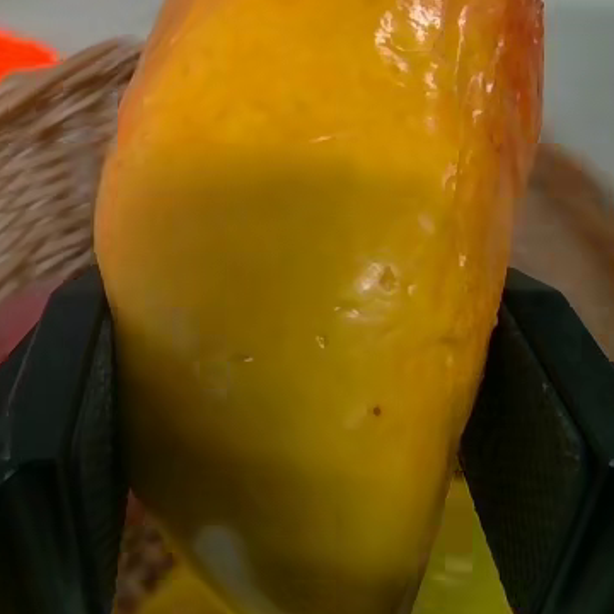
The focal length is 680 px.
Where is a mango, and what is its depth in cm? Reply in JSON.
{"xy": [319, 161], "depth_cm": 6.7}
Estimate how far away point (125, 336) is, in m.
0.08
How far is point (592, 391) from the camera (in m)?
0.07
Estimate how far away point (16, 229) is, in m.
0.22
